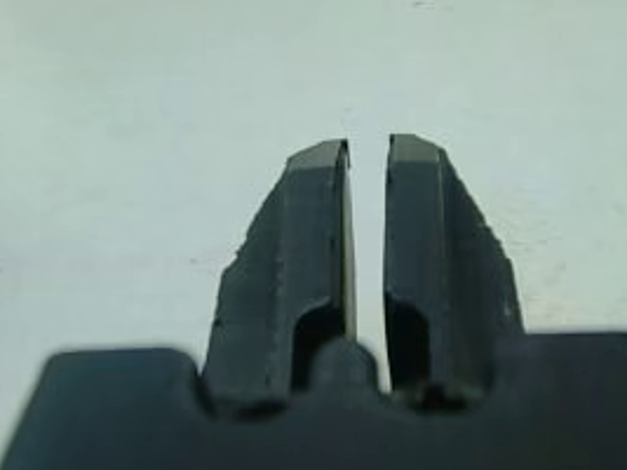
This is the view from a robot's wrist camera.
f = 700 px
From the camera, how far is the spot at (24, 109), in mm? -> 233 mm
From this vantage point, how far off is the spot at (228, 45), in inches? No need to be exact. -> 10 in
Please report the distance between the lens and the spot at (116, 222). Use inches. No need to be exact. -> 7 in
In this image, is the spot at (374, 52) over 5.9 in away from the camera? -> yes
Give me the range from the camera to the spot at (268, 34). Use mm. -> 252 mm
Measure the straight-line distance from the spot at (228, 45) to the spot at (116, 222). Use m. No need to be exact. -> 0.10 m
